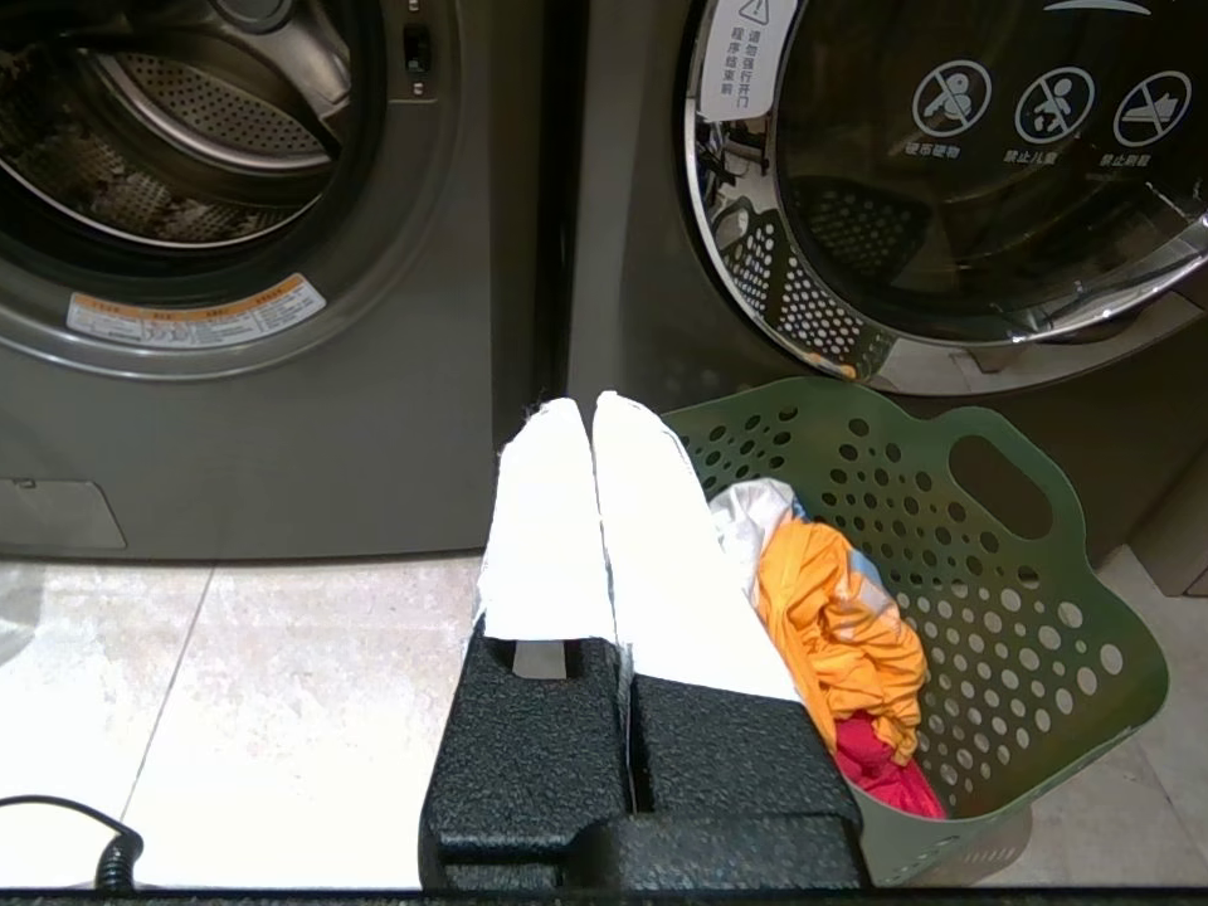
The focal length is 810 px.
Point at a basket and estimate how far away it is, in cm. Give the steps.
Location: (998, 590)
Edge pixels: (841, 382), (1033, 797)
Apparent size = sqrt((1033 - 841)^2 + (797 - 382)^2) = 457 px
Real size ≈ 37.2 cm
Distance from the camera = focal length * real size / apparent size = 810 * 37.2 / 457 = 65.9 cm
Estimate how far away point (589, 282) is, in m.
0.71
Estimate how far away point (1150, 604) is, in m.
0.96
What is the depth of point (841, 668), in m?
0.74
